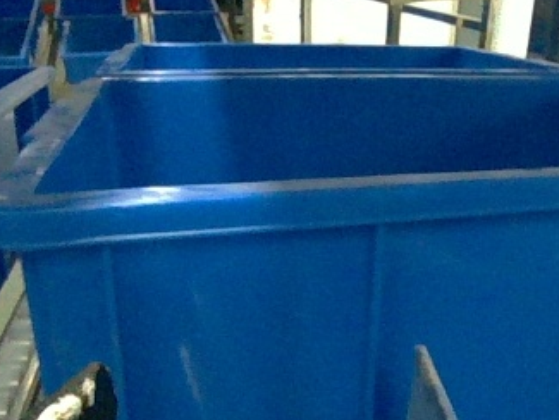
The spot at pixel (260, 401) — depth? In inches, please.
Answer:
Approximately 11.4 inches.
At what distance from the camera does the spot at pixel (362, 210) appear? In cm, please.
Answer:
Approximately 25.9 centimetres.
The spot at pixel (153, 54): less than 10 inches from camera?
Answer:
Nope
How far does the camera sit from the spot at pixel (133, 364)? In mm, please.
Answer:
Around 274 millimetres.
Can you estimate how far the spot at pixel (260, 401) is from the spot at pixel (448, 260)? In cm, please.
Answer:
The distance is about 9.7 centimetres.
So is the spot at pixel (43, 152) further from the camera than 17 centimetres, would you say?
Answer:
Yep
